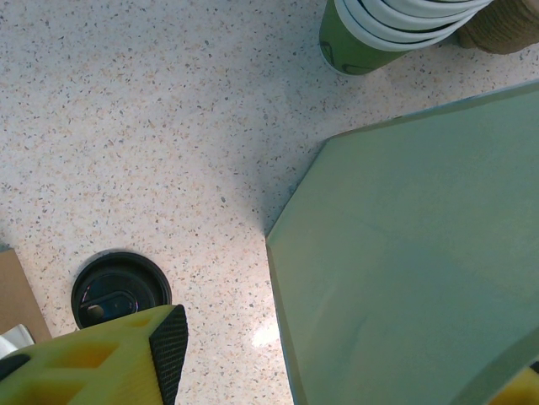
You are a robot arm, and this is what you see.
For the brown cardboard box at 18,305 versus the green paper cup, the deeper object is the brown cardboard box.
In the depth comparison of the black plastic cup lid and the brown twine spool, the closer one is the brown twine spool.
